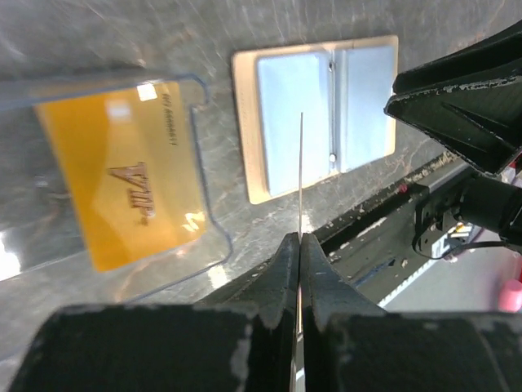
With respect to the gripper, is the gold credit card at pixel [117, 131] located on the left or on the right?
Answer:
left
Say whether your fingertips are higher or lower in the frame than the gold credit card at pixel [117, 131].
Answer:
lower
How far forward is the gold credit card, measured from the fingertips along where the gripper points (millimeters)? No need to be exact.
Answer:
41 millimetres
